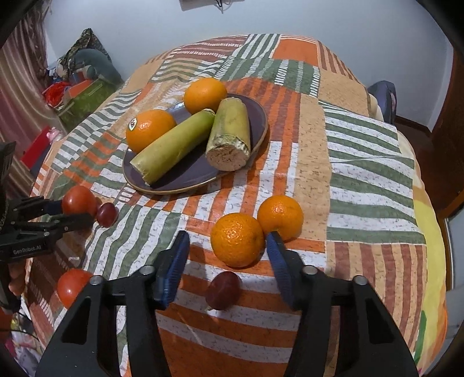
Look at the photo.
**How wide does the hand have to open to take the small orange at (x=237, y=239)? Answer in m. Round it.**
0.03 m.

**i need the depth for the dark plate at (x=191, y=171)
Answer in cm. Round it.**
18 cm.

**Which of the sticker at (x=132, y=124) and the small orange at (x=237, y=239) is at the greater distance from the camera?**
The sticker.

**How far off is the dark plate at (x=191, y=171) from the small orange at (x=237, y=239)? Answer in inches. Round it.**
4 in.

